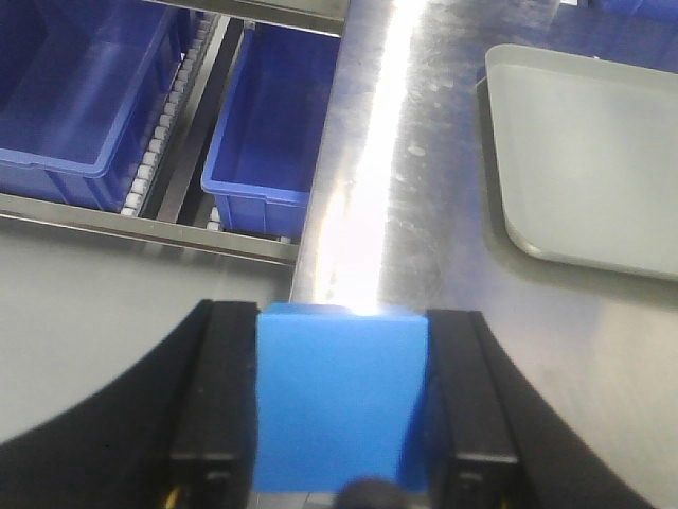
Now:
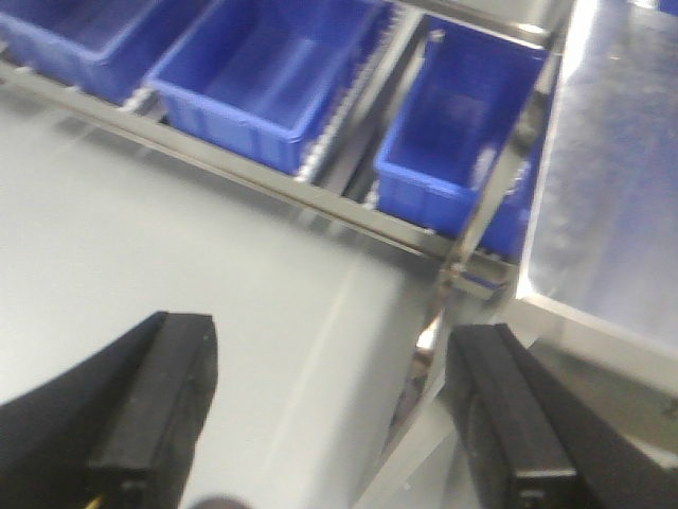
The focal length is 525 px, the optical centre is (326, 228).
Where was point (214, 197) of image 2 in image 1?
[39, 245]
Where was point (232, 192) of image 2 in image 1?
[61, 234]
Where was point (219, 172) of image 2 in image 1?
[31, 220]
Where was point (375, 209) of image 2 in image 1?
[219, 230]
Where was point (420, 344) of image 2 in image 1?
hidden
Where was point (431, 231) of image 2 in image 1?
[285, 240]
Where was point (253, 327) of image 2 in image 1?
hidden
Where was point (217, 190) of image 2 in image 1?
[42, 235]
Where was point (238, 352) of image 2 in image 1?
hidden
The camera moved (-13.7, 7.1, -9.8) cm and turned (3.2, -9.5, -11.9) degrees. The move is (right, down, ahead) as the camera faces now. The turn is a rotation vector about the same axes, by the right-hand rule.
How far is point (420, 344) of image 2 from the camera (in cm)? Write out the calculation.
Same point in image 1: hidden, so can't triangulate
Depth ≈ 110.3 cm
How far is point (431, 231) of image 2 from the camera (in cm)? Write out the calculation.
Same point in image 1: (285, 240)
Lens distortion: small
With the camera's turn undone = (285, 240) rotated by (-3.2, 9.5, 11.9) degrees = (367, 270)
Disparity in x = 367 − 431 = -64 px
Pixels from centre = 367 − 326 = 41 px
Depth = (focal length × move right − pixels from centre × move ahead) ÷ disparity = (525 × (-13.7) − 41 × (-9.8)) ÷ (-64) = (-7192.5 − (-401.8)) ÷ (-64) = -6790.7 ÷ (-64) = 106.1 cm
